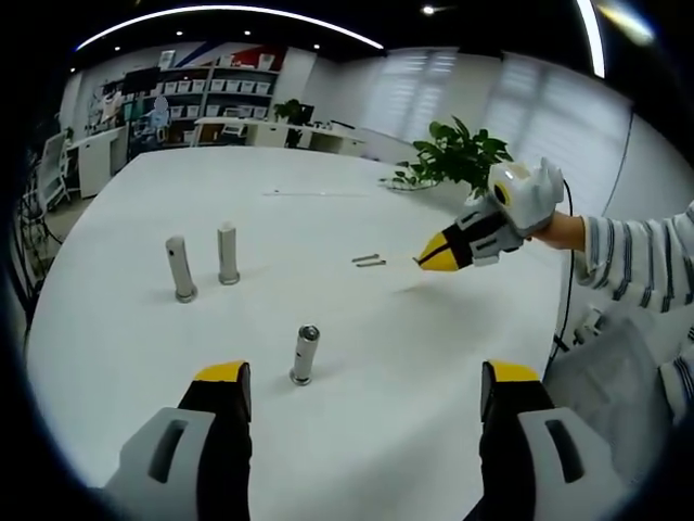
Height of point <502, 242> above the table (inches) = 4.9
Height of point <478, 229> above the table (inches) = 4.7
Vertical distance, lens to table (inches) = 7.1
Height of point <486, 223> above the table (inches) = 5.1
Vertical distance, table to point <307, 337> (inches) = 2.5
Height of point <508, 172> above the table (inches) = 7.7
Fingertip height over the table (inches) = 2.8
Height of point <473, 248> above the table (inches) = 3.9
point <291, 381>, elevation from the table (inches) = 0.0
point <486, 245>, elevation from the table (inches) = 4.3
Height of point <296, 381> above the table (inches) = 0.0
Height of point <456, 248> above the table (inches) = 3.5
